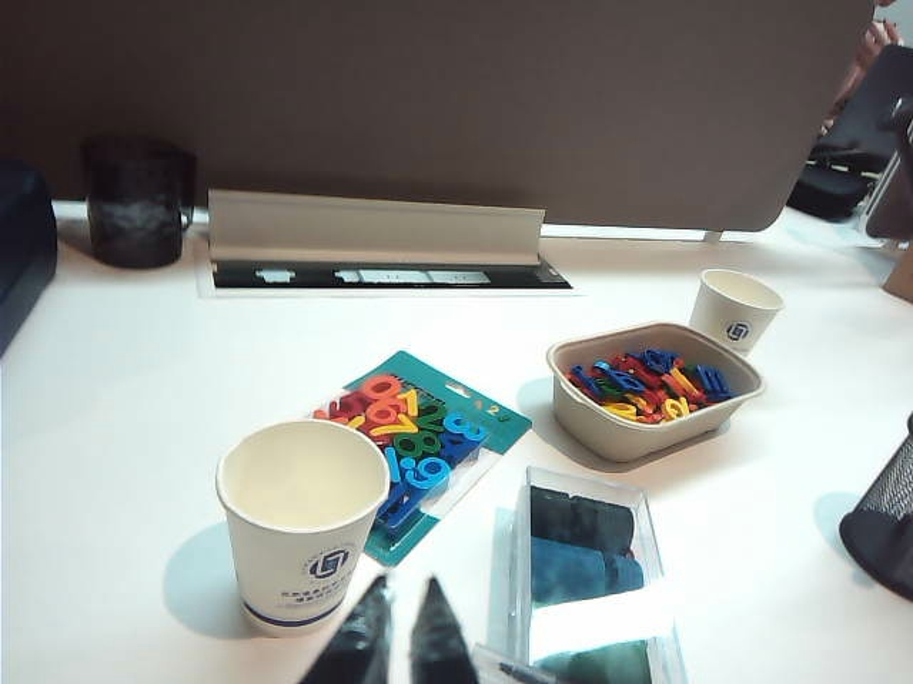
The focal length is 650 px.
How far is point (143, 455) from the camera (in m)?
0.393
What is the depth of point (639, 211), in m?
0.859
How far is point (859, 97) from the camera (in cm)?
131.0
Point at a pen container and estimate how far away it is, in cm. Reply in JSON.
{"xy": [591, 604], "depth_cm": 32.0}
